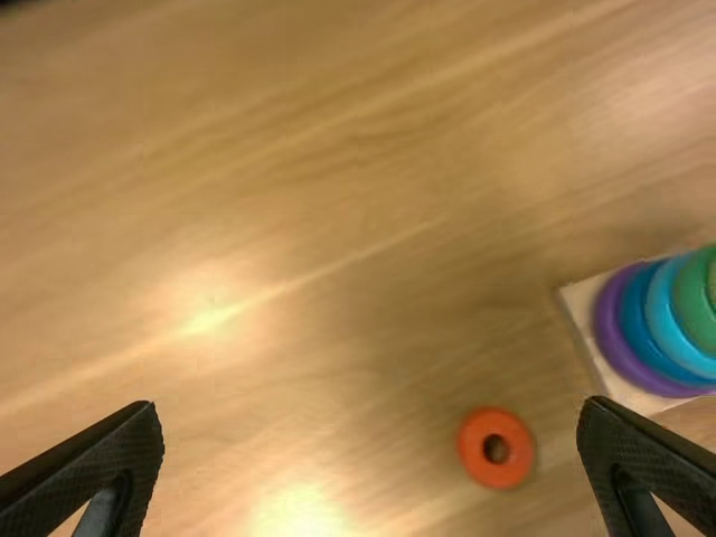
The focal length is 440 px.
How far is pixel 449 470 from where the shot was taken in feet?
0.846

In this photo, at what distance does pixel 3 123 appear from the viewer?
347mm

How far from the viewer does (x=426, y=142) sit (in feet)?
1.063

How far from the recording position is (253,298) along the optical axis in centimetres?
29.5

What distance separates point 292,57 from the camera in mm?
353

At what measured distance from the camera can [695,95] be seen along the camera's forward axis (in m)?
0.325

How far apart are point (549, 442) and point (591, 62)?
285 mm

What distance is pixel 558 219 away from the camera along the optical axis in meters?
0.301

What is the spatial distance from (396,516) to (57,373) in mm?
236

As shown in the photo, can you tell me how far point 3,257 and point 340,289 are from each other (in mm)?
246

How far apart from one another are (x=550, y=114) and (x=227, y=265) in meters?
0.262

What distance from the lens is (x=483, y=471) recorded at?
23.8 cm

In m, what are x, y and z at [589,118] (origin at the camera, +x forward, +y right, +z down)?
(0.324, 0.170, -0.111)

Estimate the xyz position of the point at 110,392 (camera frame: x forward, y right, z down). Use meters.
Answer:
(0.281, -0.163, 0.082)

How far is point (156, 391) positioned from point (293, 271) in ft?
0.384

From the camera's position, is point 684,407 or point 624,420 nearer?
point 624,420

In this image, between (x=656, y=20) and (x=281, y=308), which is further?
(x=656, y=20)

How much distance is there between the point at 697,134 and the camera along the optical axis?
316mm

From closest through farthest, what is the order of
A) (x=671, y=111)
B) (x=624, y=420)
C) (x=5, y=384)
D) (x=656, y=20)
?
(x=624, y=420) → (x=5, y=384) → (x=671, y=111) → (x=656, y=20)

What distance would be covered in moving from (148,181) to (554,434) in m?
0.327

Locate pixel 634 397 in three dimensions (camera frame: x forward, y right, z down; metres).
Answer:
(0.244, 0.154, 0.074)

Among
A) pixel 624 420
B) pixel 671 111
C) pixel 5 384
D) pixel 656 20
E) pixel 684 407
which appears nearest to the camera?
pixel 624 420

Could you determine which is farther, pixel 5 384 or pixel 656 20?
pixel 656 20
